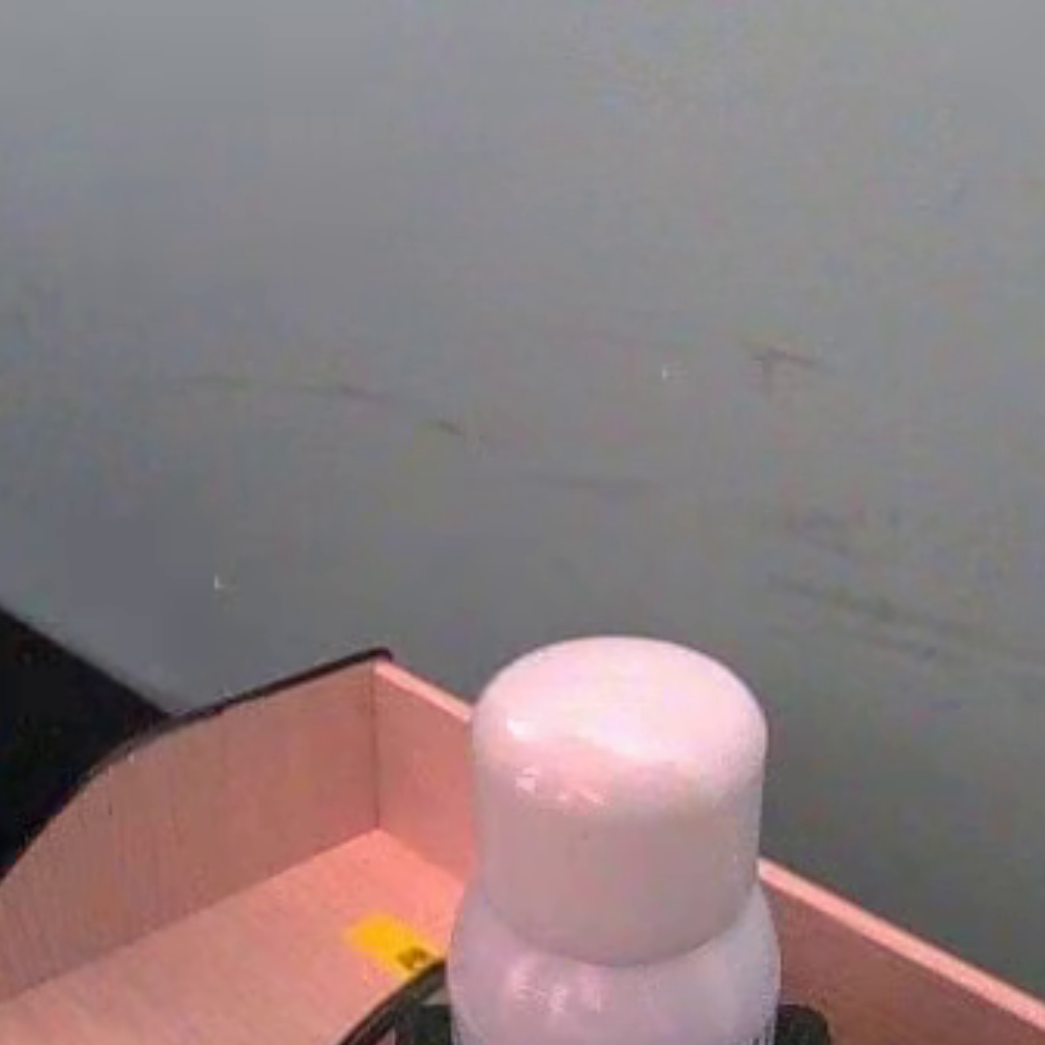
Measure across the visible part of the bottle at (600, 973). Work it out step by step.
Real size: about 3.8 cm
Endpoints: (448, 982), (778, 964)
Size in pixels = sqrt((778 - 448)^2 + (982 - 964)^2) = 330 px
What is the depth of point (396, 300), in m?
0.41
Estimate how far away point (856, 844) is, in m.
0.35
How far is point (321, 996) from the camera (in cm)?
29.7
